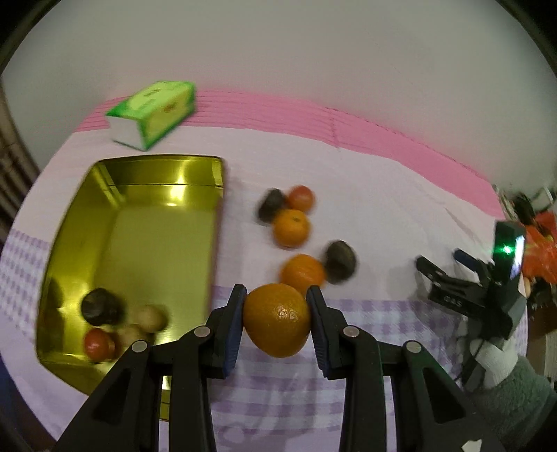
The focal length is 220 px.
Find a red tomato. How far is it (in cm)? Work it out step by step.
Location: (300, 198)
Edge pixels: (288, 194), (314, 202)
Size in pixels = √((314 - 288)² + (202 - 194)²) = 27 px
Physical size ≈ 2.9 cm
Depth = focal length × physical size / size in pixels = 220 × 2.9 / 27 = 23.6 cm
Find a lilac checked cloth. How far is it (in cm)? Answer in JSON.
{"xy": [267, 396], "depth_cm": 14.7}
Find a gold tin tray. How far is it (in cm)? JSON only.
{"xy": [138, 233], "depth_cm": 19.7}
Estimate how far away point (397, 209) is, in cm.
27.5
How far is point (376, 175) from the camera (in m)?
0.303
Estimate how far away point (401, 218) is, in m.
0.268
